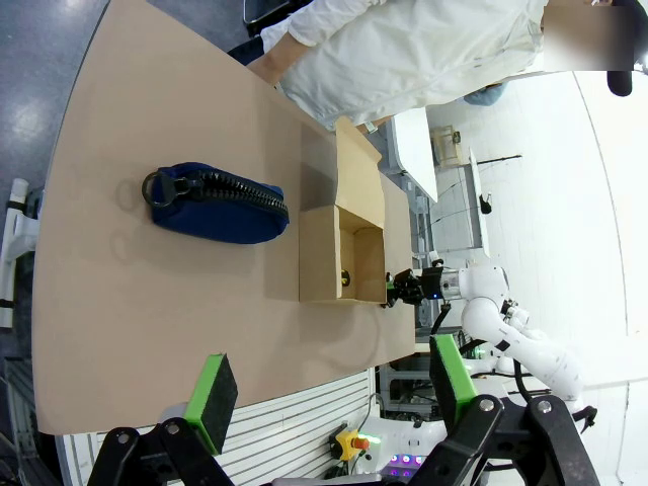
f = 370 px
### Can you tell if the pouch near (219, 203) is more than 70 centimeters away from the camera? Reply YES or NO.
NO

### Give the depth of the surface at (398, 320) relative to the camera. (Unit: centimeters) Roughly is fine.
about 114 centimeters

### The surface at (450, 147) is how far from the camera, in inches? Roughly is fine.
about 166 inches

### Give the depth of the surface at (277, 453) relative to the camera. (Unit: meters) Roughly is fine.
about 0.78 meters

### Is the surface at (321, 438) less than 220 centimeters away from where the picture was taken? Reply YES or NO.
YES

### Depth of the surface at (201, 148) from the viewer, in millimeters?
about 528 millimeters

